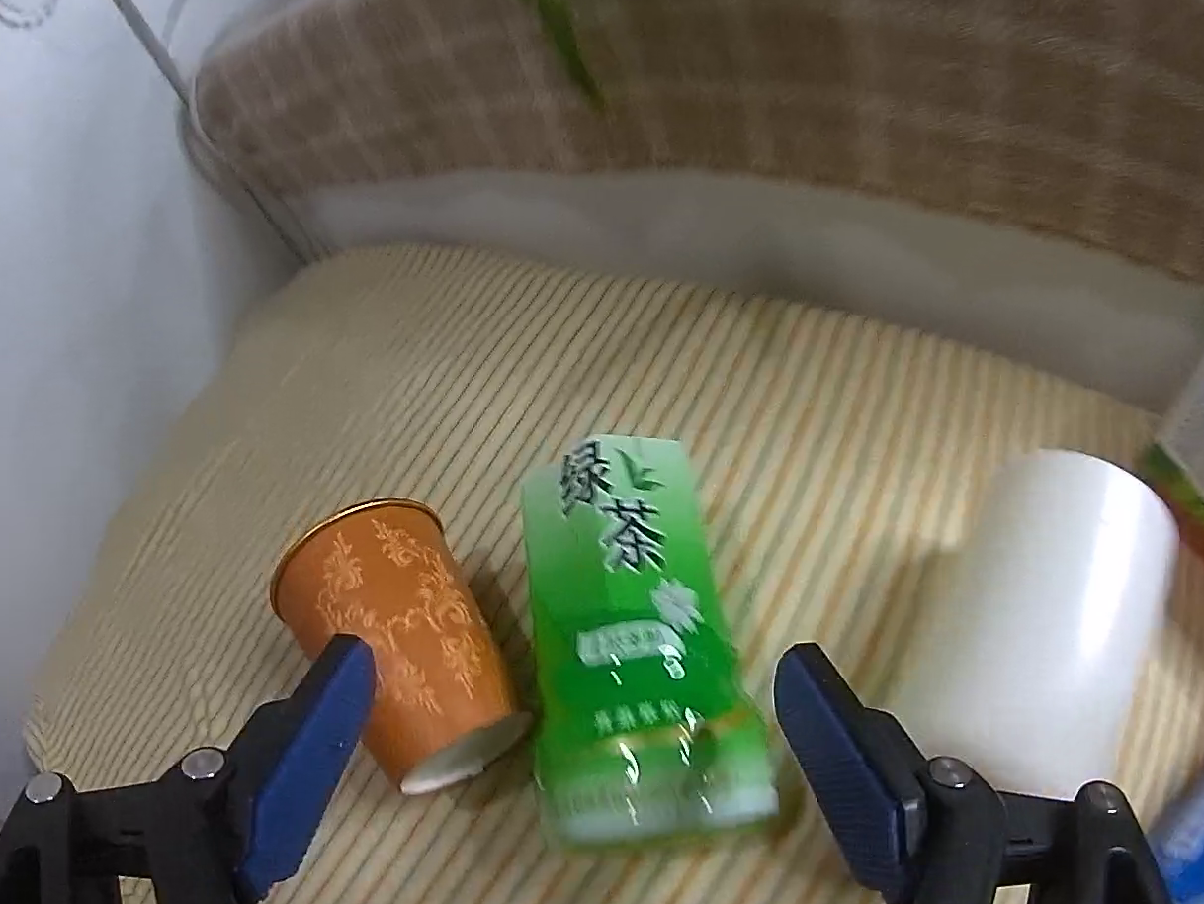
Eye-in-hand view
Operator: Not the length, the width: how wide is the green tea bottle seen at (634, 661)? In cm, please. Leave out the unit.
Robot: 5.4
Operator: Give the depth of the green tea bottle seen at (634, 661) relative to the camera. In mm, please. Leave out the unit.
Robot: 145
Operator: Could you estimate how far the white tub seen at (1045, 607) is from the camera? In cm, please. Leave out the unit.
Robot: 11.0
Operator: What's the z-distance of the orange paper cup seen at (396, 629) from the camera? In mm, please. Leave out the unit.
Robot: 177
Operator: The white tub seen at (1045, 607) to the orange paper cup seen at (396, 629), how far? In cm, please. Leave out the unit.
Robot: 18.0
